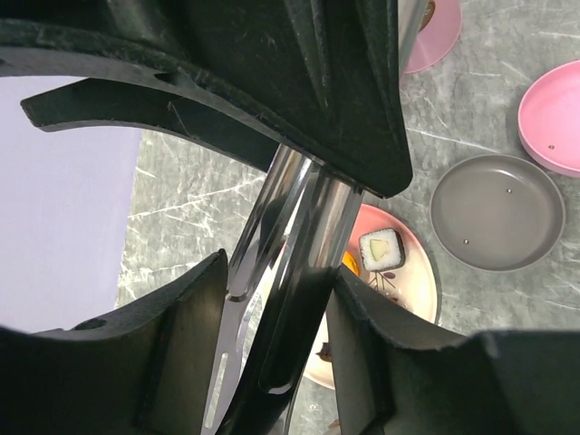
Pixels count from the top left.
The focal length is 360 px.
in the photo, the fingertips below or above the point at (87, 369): above
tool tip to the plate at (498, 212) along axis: 144mm
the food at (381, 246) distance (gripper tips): 243mm
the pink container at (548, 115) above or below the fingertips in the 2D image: above
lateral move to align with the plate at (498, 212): right 207mm
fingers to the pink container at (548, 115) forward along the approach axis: 205mm
